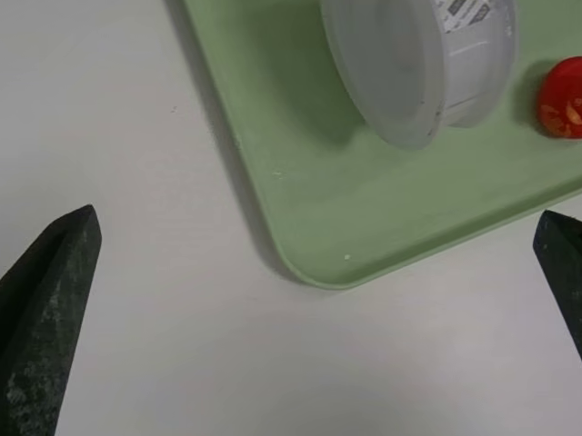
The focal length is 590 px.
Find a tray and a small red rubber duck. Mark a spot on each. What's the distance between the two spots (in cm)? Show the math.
Tray: pixel (370, 204), depth: about 31.9 cm
Small red rubber duck: pixel (581, 93), depth: about 30.9 cm
Offset in the image plane: about 12.5 cm
Depth offset = 31.9 - 30.9 = 1.0 cm
Total distance = sqrt(offset in the image plane^2 + depth offset^2) = sqrt(12.5^2 + 1.0^2) = 12.5 cm
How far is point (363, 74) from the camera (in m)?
0.283
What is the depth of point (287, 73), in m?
0.312
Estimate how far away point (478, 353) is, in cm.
33.1
